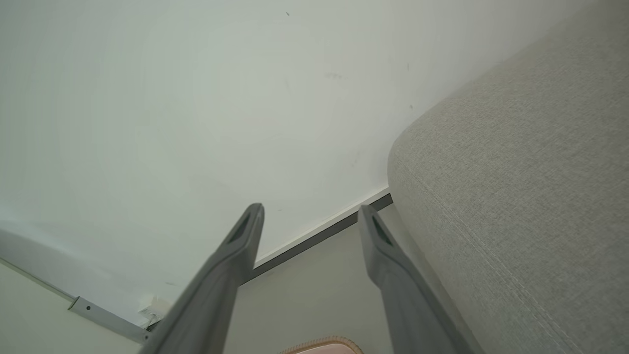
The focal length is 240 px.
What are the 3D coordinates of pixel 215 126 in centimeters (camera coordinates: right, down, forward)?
(-25.4, -18.0, 62.3)

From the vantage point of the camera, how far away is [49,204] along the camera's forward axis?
70.6 cm

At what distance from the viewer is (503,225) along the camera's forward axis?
20.5 cm

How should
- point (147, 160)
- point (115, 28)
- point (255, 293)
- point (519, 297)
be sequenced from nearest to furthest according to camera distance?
point (519, 297)
point (115, 28)
point (147, 160)
point (255, 293)

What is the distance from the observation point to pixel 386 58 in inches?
22.26

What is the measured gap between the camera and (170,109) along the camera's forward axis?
0.59 meters

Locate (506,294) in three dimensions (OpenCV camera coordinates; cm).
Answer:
(16.0, 8.2, 18.9)

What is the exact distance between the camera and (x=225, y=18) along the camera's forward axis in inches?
19.78

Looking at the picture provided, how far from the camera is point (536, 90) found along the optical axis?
25.6 centimetres

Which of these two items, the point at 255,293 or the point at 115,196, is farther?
the point at 255,293

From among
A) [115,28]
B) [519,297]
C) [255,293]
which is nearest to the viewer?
[519,297]

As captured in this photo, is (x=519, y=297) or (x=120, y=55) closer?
(x=519, y=297)

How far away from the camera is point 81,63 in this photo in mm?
523

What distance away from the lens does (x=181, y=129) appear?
620mm

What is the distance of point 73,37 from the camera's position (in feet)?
1.62

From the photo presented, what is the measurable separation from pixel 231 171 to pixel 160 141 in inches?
7.70

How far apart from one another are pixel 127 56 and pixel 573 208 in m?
0.79

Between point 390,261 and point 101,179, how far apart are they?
878 millimetres

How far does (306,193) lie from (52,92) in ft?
2.28

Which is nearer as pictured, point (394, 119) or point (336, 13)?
point (336, 13)

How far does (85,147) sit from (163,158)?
205mm

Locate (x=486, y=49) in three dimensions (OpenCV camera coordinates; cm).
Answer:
(43.2, -36.1, 56.7)

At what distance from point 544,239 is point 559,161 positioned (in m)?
0.07
